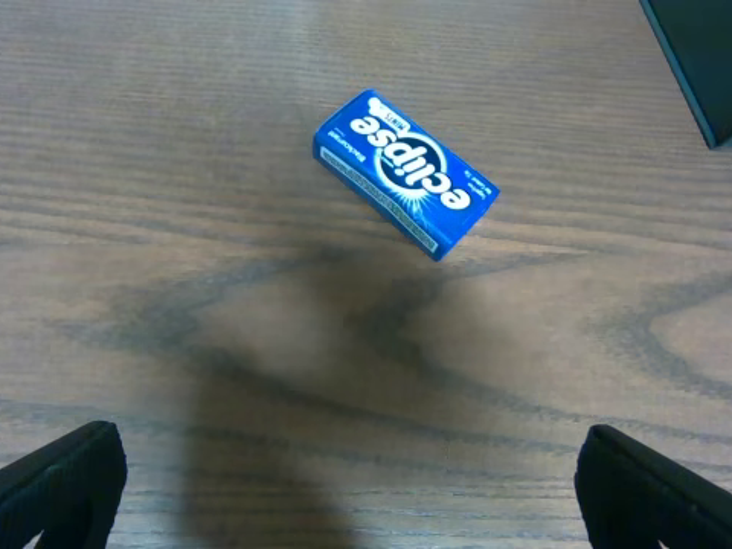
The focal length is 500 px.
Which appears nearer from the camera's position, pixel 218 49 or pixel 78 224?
pixel 78 224

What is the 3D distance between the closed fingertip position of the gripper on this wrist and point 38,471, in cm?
5.0

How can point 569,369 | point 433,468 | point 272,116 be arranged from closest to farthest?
point 433,468
point 569,369
point 272,116

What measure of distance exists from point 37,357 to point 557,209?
235mm

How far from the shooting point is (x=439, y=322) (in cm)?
21.2

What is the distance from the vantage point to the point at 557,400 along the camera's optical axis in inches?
8.10

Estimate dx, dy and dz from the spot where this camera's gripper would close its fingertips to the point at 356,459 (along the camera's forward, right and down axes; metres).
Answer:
(0.094, 0.001, 0.037)

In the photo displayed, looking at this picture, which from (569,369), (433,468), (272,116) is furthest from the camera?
(272,116)

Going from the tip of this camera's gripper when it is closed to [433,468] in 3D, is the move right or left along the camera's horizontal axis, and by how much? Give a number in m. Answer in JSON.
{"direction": "right", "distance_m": 0.031}

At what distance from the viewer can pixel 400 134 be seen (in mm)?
216

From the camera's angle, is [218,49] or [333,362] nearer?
[333,362]

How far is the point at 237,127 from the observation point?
9.29 inches

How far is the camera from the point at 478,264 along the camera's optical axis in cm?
22.4

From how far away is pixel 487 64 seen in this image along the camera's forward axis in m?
0.266

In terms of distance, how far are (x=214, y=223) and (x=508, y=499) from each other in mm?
165

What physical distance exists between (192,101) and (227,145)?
0.032m

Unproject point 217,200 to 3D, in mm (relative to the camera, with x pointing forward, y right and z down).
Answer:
(221, -67, -33)

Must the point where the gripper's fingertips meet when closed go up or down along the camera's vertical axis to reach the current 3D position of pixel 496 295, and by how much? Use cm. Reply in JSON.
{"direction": "up", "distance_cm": 2.5}

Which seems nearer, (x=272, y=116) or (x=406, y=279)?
(x=406, y=279)

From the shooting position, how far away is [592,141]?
25.5cm

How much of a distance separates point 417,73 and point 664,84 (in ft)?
0.450

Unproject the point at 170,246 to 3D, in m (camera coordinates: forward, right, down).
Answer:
(0.211, -0.085, -0.012)

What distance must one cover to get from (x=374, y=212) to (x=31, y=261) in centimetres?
14.9

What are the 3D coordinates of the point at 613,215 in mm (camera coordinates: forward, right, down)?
(241, 118, -28)

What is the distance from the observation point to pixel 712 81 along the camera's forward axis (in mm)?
253

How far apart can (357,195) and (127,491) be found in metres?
0.152

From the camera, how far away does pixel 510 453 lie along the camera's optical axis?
0.642 ft
